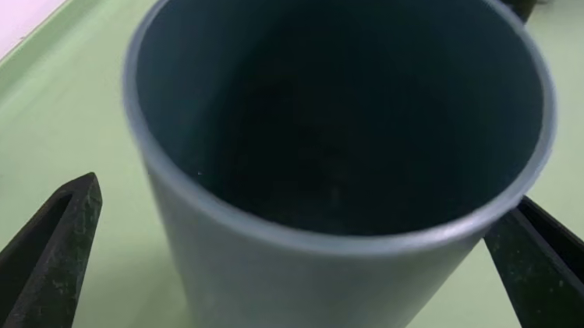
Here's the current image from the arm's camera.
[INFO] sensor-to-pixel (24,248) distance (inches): 3
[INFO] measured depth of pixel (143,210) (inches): 7
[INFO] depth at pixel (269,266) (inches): 3
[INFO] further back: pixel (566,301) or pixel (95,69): pixel (95,69)
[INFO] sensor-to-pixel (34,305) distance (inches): 3
